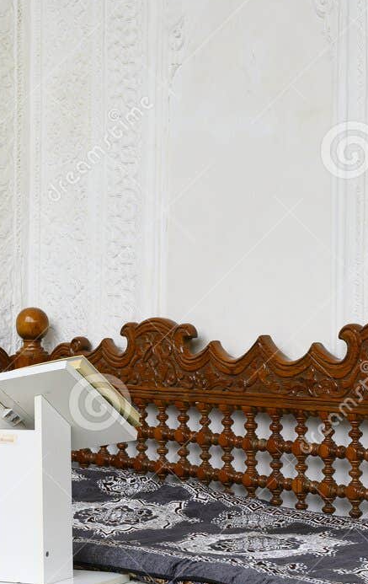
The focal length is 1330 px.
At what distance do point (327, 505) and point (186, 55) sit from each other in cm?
139

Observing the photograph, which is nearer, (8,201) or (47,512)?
(47,512)

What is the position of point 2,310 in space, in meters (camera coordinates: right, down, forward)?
(-0.61, 0.06, 4.48)

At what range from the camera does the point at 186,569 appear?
2.56 meters

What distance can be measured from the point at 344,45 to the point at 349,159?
290 millimetres

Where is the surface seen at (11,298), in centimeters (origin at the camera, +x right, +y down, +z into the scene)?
(-58, 2, 450)

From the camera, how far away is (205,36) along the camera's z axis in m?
3.81

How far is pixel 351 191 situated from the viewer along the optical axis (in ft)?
11.0

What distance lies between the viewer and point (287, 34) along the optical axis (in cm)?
353

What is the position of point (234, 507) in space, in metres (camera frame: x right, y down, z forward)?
(0.12, 0.52, 3.19)

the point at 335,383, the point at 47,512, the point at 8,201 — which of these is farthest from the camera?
the point at 8,201

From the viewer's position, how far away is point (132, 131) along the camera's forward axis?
4.08m

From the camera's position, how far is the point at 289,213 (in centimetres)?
352

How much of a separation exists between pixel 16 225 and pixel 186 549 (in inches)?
79.0

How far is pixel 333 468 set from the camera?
332 centimetres

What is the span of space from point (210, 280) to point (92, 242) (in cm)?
59

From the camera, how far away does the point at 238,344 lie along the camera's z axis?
368 cm

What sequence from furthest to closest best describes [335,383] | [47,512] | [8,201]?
[8,201] → [335,383] → [47,512]

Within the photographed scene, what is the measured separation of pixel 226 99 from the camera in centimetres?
373

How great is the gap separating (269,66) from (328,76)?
0.23m

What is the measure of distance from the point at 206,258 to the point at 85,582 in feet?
4.68

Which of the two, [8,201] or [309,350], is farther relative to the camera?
[8,201]

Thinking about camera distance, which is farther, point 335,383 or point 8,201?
point 8,201
